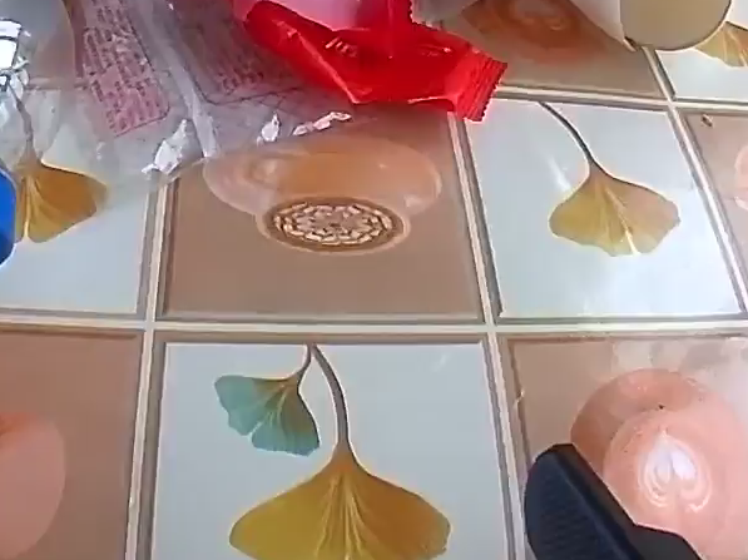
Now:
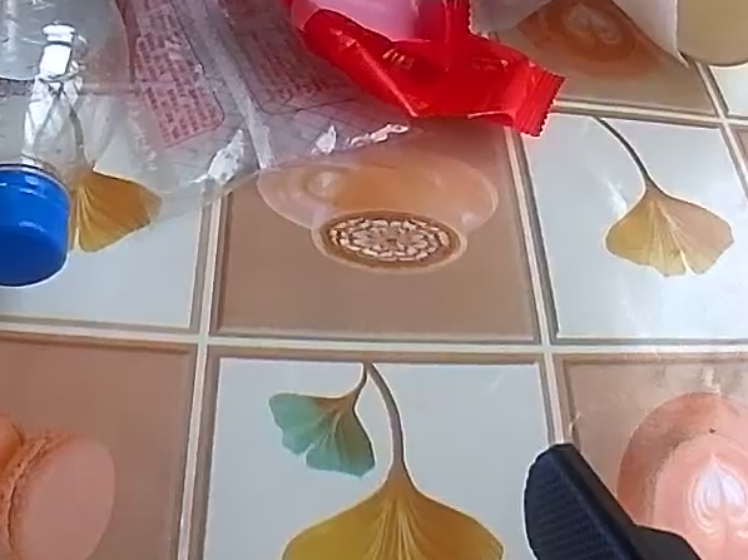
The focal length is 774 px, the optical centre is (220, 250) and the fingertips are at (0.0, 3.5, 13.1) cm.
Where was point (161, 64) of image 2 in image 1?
[108, 57]
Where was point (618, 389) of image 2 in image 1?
[564, 366]
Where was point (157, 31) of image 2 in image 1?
[104, 26]
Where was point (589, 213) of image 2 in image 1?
[534, 195]
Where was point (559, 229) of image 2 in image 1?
[503, 211]
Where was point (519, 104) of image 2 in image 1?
[462, 90]
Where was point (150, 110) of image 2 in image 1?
[98, 102]
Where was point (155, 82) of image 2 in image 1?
[103, 74]
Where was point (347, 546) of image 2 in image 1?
[295, 524]
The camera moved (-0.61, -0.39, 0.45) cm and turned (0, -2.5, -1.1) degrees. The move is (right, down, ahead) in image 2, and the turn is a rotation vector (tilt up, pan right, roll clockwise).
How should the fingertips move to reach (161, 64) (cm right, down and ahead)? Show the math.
In image 1: (108, 57)
Lens distortion: too large to triangulate
Estimated depth ≈ 25.9 cm
Right of the camera ≈ -2.0 cm
Down from the camera ≈ -6.4 cm
From the fingertips = (right, down, depth) - fingertips = (-2.0, -6.4, 25.9) - (0.0, 3.5, 13.1) = (-2.0, -9.9, 12.8) cm
Would closing now pinch that exact spot? no
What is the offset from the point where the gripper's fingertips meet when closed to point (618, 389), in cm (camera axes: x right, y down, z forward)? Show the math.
In image 1: (564, 366)
Lens distortion: too large to triangulate
Estimated depth ≈ 19.7 cm
Right of the camera ≈ 11.3 cm
Down from the camera ≈ 3.9 cm
From the fingertips = (right, down, depth) - fingertips = (11.3, 3.9, 19.7) - (0.0, 3.5, 13.1) = (11.3, 0.4, 6.6) cm
Would closing now pinch that exact spot? no
